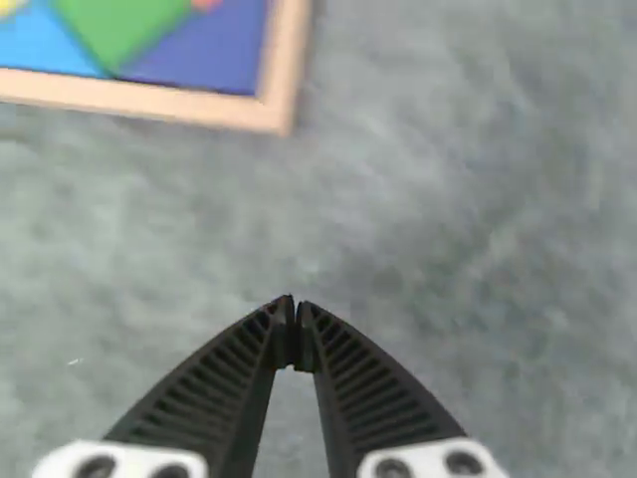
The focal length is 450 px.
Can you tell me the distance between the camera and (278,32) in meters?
0.158

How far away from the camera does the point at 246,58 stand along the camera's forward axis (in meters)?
0.158

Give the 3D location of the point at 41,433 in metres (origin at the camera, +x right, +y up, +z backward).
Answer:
(-0.098, -0.072, -0.163)

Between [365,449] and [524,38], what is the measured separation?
15.8 centimetres

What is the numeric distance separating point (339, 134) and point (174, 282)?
8.1 cm

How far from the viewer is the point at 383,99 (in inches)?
6.53

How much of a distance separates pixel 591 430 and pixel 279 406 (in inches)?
4.72

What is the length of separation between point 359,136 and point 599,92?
92 millimetres

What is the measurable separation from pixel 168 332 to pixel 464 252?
11.3 cm

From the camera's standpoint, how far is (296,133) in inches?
6.49

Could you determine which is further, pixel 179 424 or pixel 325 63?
pixel 325 63

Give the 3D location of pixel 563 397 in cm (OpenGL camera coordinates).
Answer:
(9.5, -6.2, -17.2)

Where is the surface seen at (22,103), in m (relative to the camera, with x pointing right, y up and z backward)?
(-0.103, 0.046, -0.159)

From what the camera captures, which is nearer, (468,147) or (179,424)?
(179,424)

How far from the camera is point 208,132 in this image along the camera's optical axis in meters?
0.163

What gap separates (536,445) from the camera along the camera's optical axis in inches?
6.77

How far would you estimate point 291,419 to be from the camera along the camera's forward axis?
0.548ft

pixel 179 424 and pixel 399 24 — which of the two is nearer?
pixel 179 424

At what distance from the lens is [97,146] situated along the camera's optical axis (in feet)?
0.529

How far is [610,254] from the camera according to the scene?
17.2 cm
